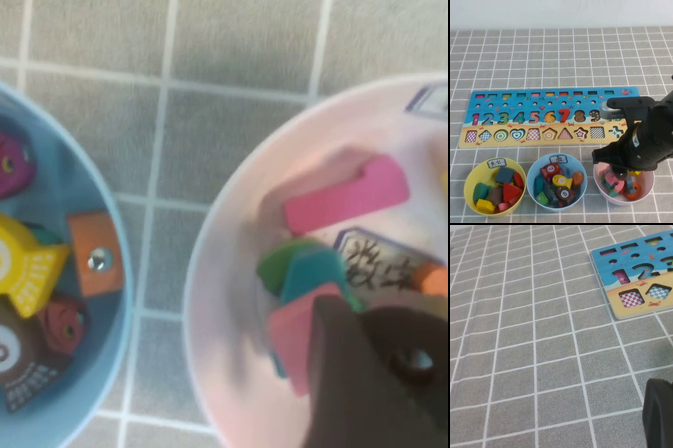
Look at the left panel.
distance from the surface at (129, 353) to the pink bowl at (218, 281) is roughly 5.0 centimetres
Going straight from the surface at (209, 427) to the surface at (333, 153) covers 10.4 centimetres.
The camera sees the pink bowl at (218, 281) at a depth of 16.9 centimetres.
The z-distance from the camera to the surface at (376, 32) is 17.6 centimetres.
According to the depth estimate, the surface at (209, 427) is 19.9 centimetres from the camera.
